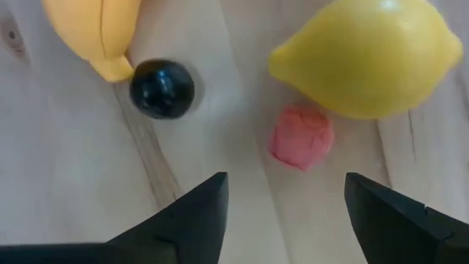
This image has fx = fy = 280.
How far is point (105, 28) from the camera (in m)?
0.10
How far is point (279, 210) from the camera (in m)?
0.13
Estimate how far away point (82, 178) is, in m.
0.13
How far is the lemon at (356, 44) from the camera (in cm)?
9.1
